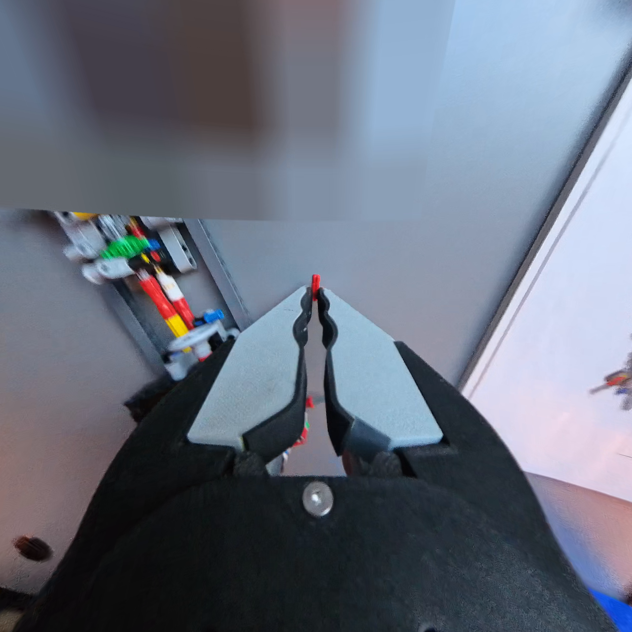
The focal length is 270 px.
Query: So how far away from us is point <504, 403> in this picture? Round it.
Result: Approximately 7 inches.
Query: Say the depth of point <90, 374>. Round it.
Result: That's 7 inches.
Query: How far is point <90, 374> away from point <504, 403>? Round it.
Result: Approximately 11 inches.
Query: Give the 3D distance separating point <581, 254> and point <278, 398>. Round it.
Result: About 7 inches, straight-line.
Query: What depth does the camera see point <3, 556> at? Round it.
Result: Looks like 10 inches.
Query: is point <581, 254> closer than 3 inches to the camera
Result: no
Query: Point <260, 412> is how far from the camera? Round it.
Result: 3 inches from the camera.
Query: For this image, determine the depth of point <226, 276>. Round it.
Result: Maybe 6 inches.
